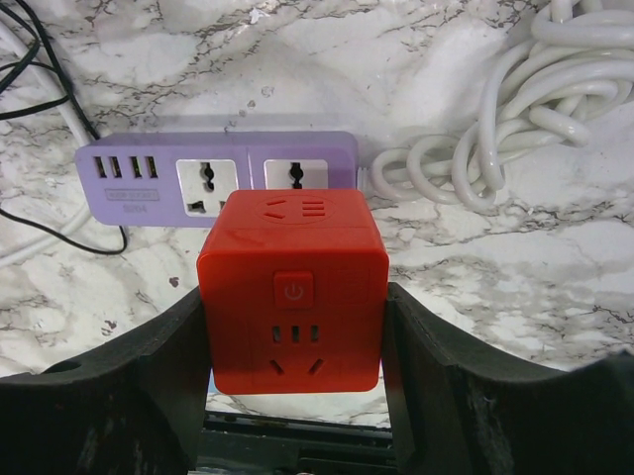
Does moving the purple power strip a short way to the left in the image take it farther from the red plastic cube socket?
yes

After the wrist spins the camera half a turn around its viewing axis, where would the purple power strip be relative to the red plastic cube socket: left or right?
right

Using a camera frame where z increases straight out from the lens, is the z value of the red plastic cube socket smaller than that of the purple power strip?
yes

